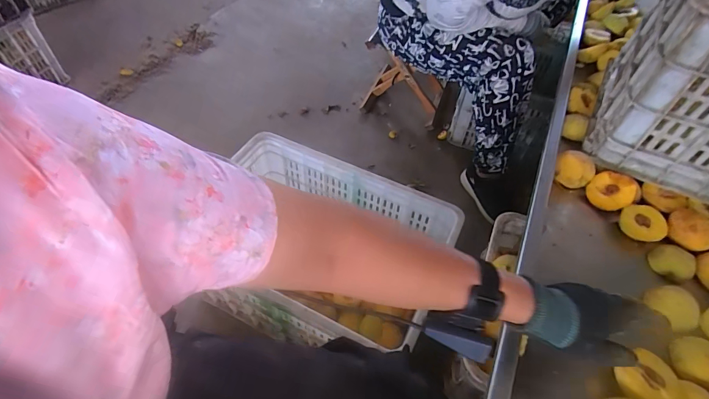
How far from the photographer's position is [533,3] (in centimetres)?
93.7

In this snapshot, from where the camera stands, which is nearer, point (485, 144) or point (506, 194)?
point (485, 144)

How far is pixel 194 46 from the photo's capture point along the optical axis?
2212 mm

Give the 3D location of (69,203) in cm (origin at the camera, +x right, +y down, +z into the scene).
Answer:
(-12.8, 0.2, 17.0)

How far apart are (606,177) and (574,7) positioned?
626 millimetres

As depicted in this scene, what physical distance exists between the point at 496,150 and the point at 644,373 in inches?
28.65

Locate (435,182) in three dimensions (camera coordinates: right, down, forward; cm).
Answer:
(29.9, -6.4, 139.4)

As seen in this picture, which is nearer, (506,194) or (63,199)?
(63,199)

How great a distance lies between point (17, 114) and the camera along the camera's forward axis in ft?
0.513

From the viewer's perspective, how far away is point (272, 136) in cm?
92.3

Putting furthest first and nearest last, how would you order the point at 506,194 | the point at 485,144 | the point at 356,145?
the point at 356,145
the point at 506,194
the point at 485,144

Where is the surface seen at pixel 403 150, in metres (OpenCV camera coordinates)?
(0.204, -0.204, 1.571)

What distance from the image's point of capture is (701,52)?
51.5cm

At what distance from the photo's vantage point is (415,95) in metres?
1.409

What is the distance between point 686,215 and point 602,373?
0.320m

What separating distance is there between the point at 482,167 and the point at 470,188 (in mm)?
120

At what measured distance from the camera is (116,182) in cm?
19.1

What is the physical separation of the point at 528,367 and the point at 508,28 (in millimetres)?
844

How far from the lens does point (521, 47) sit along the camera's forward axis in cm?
91.5

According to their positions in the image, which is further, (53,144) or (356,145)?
(356,145)

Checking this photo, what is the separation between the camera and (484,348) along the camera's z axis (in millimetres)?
386

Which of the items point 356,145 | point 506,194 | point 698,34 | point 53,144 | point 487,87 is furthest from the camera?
point 356,145

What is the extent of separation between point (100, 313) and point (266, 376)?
2.327 feet
